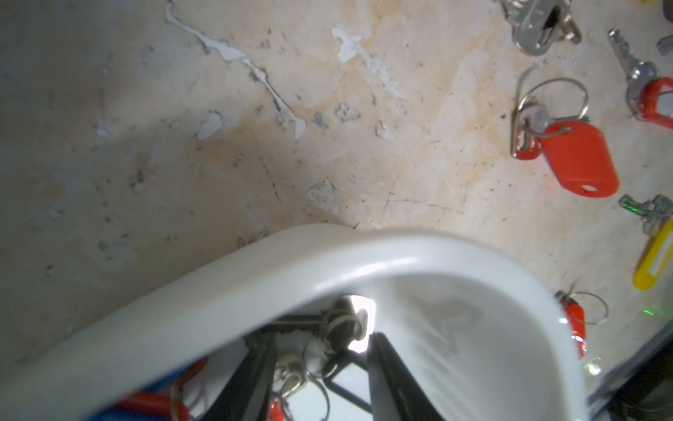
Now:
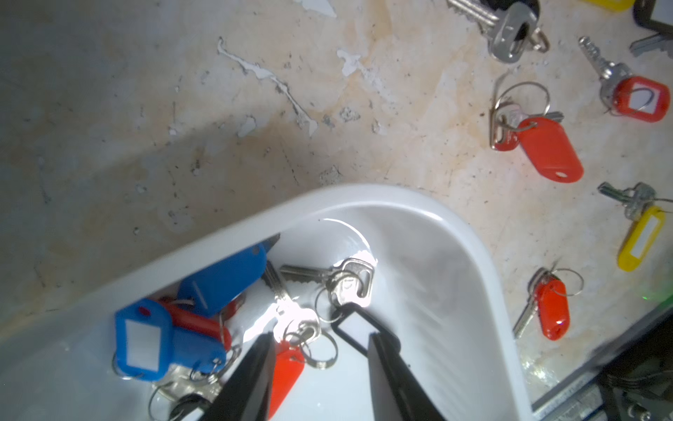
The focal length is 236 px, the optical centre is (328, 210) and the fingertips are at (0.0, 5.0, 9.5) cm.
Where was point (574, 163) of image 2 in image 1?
[610, 176]
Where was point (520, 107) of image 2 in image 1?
[545, 109]
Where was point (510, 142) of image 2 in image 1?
[533, 150]
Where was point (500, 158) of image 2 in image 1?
[521, 168]
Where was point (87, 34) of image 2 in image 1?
out of view
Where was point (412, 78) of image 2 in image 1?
[424, 68]
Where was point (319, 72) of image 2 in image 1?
[308, 56]
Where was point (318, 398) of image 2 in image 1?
out of view
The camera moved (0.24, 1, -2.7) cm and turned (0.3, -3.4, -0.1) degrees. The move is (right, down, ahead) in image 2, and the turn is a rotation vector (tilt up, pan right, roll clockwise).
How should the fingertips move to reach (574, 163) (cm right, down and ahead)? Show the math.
Match in image 1: (610, 176)
Lens distortion: small
Corrected for the turn = (610, 176) rotated by (-0.3, 3.4, 0.1) degrees = (646, 175)
Shift in x = 646 - 574 = 72 px
Pixels from centre = 646 - 328 = 318 px
Depth = (focal length × move right - pixels from centre × move ahead) / shift = (236 × 0.24 - 318 × (-2.7)) / 72 = (56.64 - (-858.6)) / 72 = 915.24 / 72 = 12.7 cm
Right of the camera = (x - centre x) × depth / focal length = (574 - 328) × 12.7 / 236 = 13.2 cm
Down from the camera = (y - centre y) × depth / focal length = (163 - 210) × 12.7 / 236 = -2.5 cm
From the fingertips = (right, down, depth) - fingertips = (13.2, -2.5, 12.7) - (0.0, 5.0, 9.5) = (13.2, -7.5, 3.2) cm
Would closing now pinch that exact spot? no
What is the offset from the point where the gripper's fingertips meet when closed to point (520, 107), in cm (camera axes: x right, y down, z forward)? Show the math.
Match in image 1: (545, 109)
Lens distortion: small
Corrected for the turn = (545, 109) rotated by (-0.3, 3.4, 0.1) degrees = (572, 105)
Shift in x = 572 - 520 = 52 px
Pixels from centre = 572 - 328 = 244 px
Depth = (focal length × move right - pixels from centre × move ahead) / shift = (236 × 0.24 - 244 × (-2.7)) / 52 = (56.64 - (-658.8)) / 52 = 715.44 / 52 = 13.8 cm
Right of the camera ≈ 11.3 cm
Down from the camera ≈ -5.7 cm
From the fingertips = (right, down, depth) - fingertips = (11.3, -5.7, 13.8) - (0.0, 5.0, 9.5) = (11.3, -10.7, 4.3) cm
Would closing now pinch that exact spot? no
